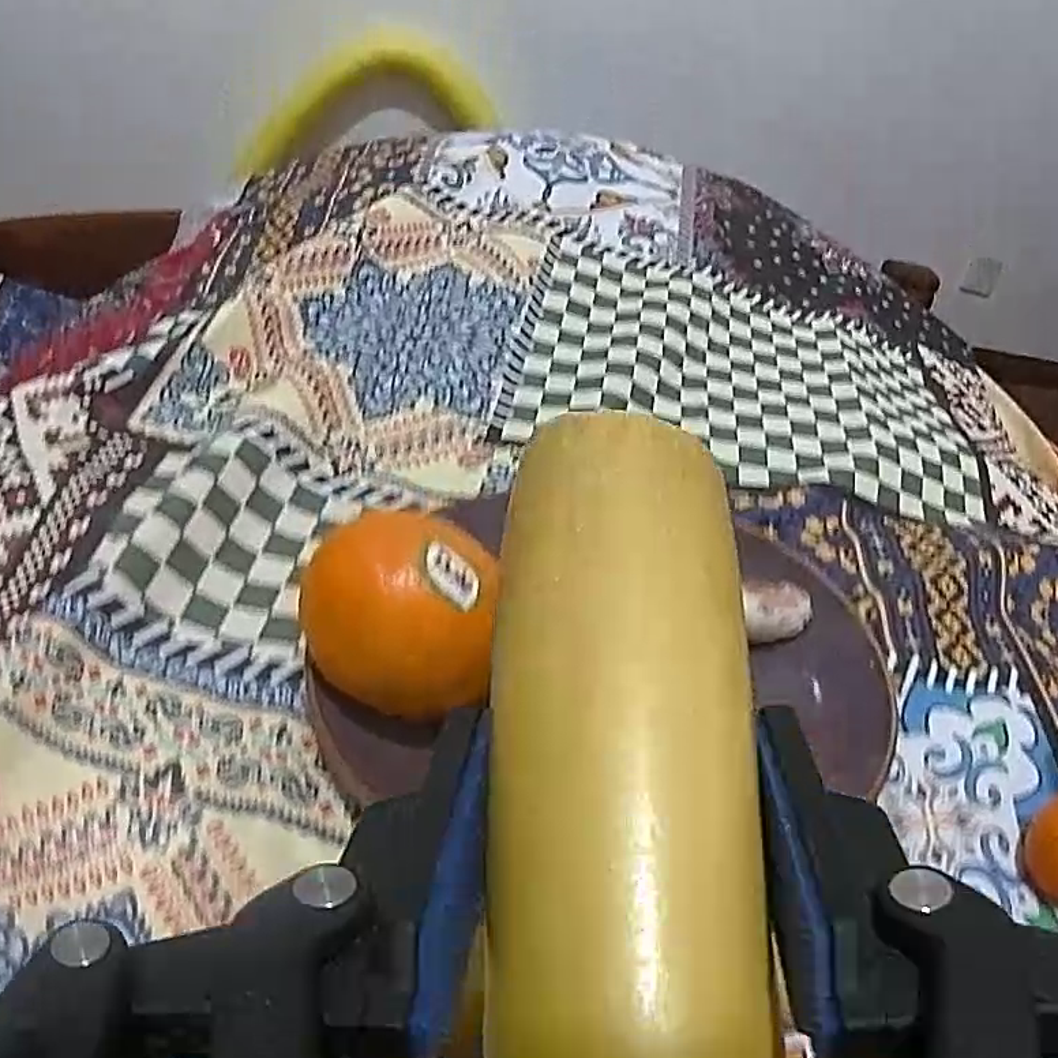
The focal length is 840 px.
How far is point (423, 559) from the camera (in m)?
0.228
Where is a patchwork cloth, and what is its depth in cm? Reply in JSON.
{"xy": [8, 687], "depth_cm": 19.3}
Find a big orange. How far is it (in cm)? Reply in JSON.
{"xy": [394, 595], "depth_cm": 22.1}
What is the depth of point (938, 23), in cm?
126.6
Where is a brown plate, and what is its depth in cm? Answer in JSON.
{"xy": [826, 670], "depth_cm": 28.9}
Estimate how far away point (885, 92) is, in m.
1.357
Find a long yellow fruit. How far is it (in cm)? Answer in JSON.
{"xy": [629, 1025], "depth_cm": 7.6}
